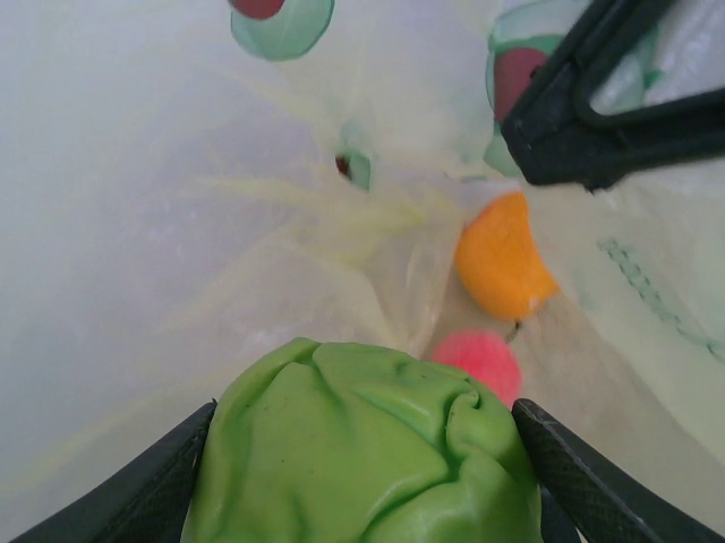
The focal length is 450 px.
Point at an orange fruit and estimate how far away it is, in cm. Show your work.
Pixel: (504, 274)
Endpoints: (482, 211), (521, 318)
Apparent size = √((521 - 482)² + (318 - 211)²) = 114 px
True size ≈ 6.2 cm
Distance from the camera = focal length × true size / apparent size = 450 × 6.2 / 114 = 24.5 cm
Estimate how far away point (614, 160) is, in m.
0.075
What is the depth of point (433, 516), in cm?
6.7
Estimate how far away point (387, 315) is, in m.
0.254
